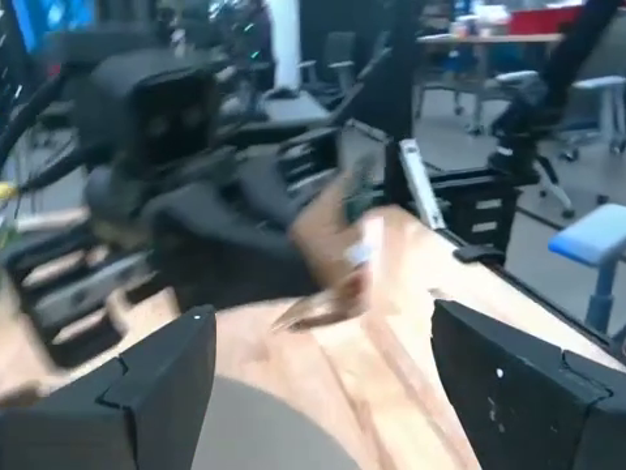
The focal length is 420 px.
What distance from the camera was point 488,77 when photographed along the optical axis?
13.107ft

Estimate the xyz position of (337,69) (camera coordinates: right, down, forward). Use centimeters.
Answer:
(25.5, -181.7, 469.7)

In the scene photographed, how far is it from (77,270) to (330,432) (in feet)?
0.71

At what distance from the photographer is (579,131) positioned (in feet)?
8.35

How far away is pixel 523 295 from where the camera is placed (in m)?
0.46

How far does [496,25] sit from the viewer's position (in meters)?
3.80

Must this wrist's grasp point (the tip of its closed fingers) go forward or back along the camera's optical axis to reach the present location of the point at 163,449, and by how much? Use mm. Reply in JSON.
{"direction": "back", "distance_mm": 41}

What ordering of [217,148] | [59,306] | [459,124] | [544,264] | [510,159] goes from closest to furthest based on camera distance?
[59,306]
[217,148]
[510,159]
[544,264]
[459,124]

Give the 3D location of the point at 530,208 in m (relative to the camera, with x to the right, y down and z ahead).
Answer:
(1.347, -0.166, 2.731)

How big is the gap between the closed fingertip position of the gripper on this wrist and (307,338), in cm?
30.2

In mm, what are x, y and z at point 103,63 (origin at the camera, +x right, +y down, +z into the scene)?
(-104, -86, 203)

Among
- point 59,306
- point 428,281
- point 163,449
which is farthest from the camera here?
point 428,281

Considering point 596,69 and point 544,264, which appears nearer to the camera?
point 544,264

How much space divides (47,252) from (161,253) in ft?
0.14

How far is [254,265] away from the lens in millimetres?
164

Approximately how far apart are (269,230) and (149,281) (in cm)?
6.0

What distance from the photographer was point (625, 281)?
195.0cm

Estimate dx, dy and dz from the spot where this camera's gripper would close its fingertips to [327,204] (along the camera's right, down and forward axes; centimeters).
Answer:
(0.3, -3.1, 3.8)

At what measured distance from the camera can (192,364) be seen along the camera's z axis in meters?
0.08

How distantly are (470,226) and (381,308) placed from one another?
391 mm

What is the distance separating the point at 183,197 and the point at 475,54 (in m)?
4.40

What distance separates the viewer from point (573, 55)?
2.158 feet

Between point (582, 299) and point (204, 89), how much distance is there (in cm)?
199.9

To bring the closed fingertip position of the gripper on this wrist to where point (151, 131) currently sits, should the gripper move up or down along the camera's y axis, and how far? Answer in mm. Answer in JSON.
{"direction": "up", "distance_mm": 68}

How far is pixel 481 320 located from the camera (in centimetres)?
9.2

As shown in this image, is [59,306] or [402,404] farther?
[402,404]

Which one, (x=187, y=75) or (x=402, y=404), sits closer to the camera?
(x=187, y=75)
